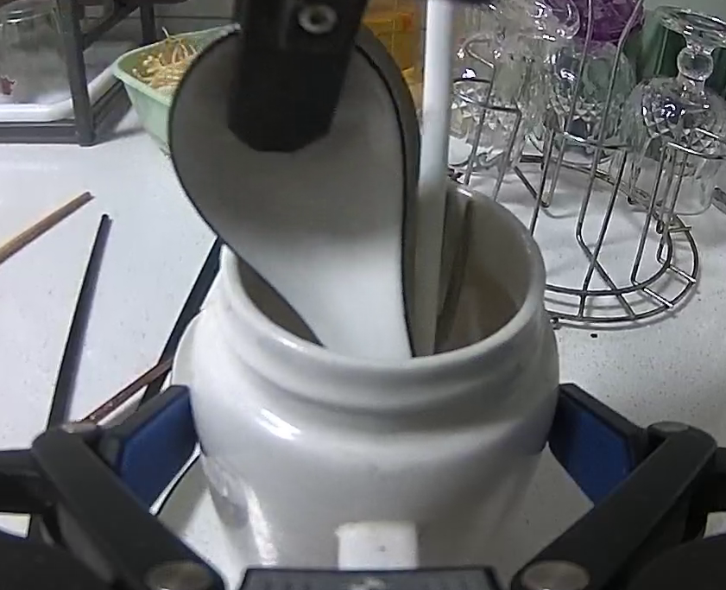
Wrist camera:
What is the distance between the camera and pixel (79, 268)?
31.2 centimetres
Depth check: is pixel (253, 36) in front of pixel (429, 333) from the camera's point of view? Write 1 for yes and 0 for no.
1
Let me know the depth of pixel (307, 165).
11.5 centimetres
